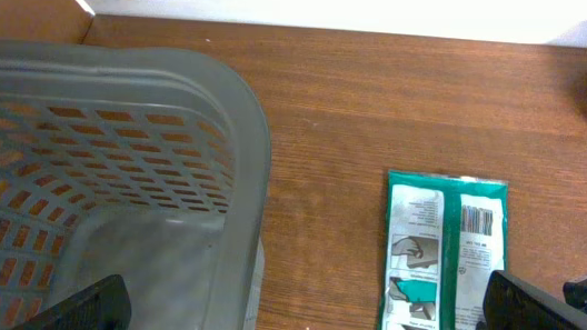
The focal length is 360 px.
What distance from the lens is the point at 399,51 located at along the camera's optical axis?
1.745ft

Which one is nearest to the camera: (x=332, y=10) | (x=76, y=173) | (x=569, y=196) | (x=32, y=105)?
(x=32, y=105)

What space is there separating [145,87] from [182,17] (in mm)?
453

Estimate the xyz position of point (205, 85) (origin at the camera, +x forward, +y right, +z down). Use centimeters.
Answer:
(18.5, -4.4, -4.0)

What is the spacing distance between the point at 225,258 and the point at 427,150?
383mm

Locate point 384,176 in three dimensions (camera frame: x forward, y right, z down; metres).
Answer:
(0.461, 0.117, 0.014)

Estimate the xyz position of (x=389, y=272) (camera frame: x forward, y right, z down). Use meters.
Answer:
(0.402, 0.109, 0.122)

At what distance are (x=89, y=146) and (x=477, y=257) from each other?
403 mm

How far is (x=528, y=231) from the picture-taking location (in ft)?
1.369

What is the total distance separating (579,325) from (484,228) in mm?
379

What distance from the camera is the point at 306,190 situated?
464mm

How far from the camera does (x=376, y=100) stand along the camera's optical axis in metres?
0.505

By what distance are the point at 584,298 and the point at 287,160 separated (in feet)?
1.102

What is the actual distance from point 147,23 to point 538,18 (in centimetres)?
58.9

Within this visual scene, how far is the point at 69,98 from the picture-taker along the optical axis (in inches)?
8.93

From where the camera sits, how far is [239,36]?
1.872ft

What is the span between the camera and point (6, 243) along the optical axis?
1.160 feet

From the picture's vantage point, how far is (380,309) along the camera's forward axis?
400mm

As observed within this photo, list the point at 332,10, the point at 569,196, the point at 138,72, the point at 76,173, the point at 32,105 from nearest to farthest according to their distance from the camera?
the point at 138,72
the point at 32,105
the point at 76,173
the point at 569,196
the point at 332,10

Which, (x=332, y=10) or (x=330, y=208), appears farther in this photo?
(x=332, y=10)

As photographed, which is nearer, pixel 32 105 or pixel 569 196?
pixel 32 105

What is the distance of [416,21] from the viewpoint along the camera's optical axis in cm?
52.1
